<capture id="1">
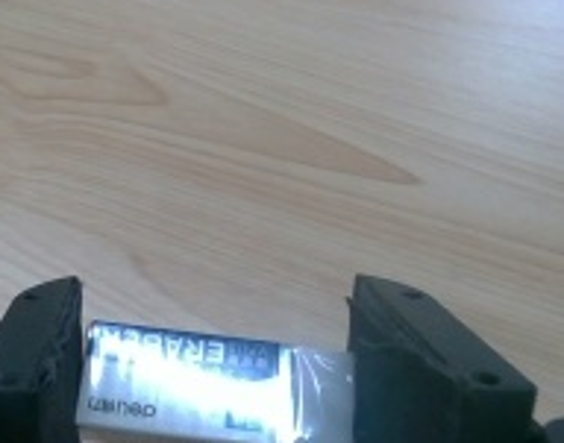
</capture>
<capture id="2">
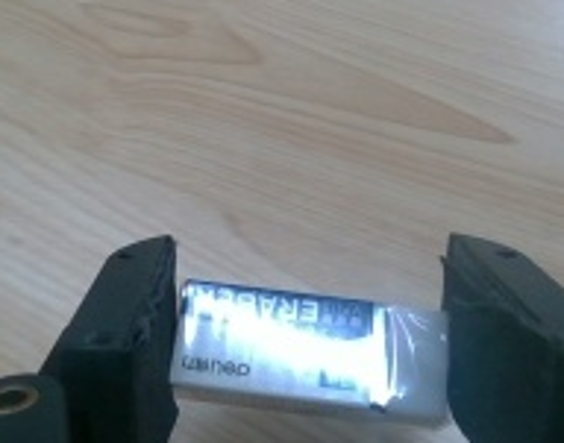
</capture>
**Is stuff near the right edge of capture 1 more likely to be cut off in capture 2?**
yes

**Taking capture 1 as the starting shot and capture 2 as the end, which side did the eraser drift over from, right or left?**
left

